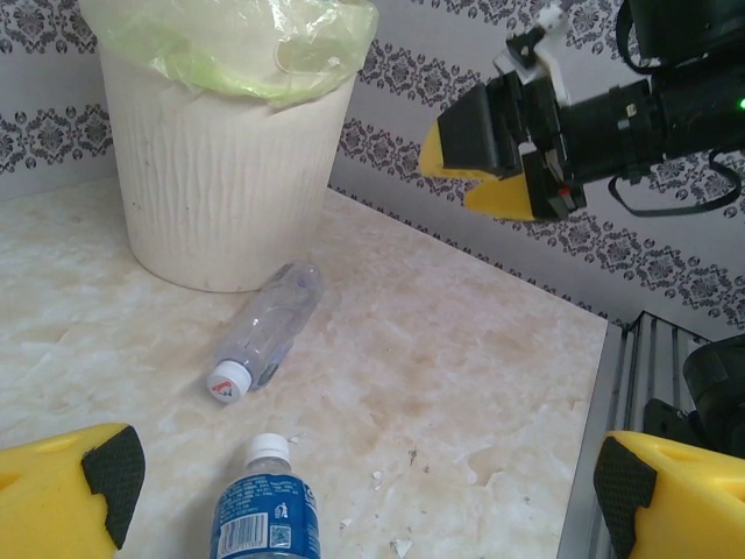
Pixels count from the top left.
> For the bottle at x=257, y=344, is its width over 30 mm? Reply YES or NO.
YES
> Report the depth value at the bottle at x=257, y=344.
41 cm
